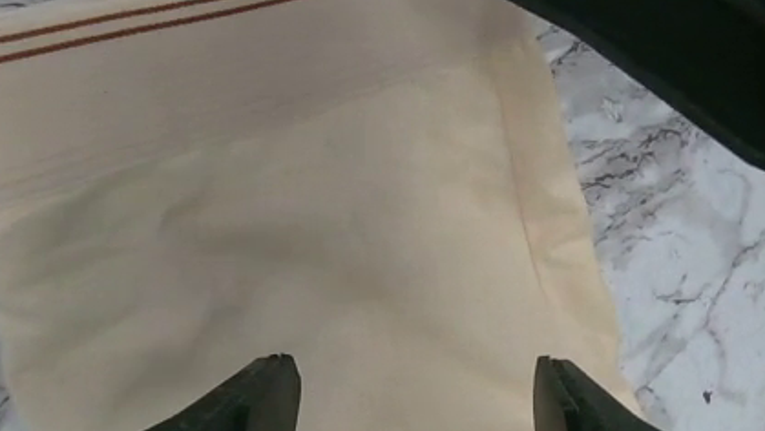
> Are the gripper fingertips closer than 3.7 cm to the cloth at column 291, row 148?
No.
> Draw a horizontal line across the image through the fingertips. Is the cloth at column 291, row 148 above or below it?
Above.
